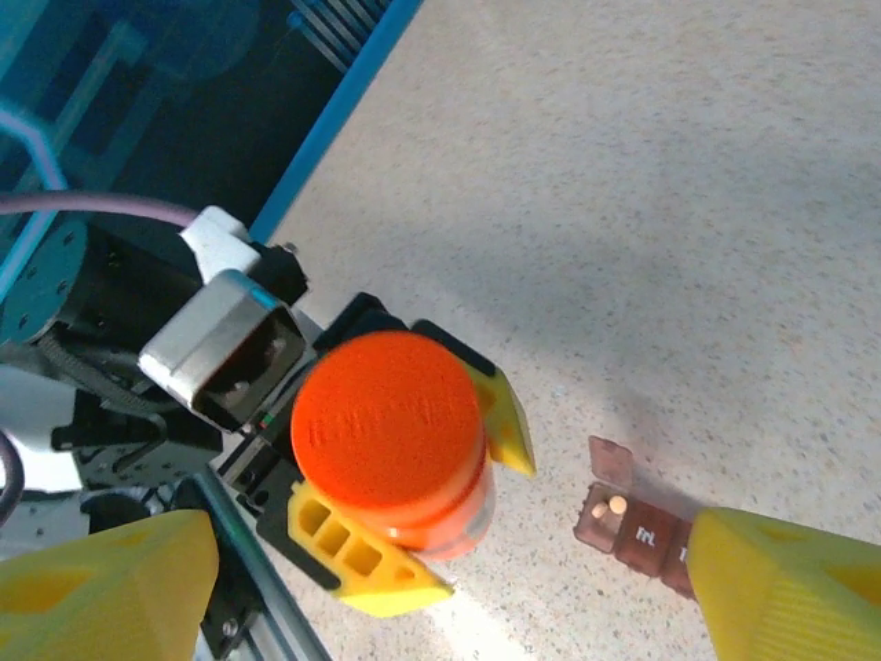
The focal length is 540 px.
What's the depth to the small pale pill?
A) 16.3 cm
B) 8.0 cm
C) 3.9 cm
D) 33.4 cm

D)

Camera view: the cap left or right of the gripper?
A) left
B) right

A)

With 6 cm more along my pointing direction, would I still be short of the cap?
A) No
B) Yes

A)

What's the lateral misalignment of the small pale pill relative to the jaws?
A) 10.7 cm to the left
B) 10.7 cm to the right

B)

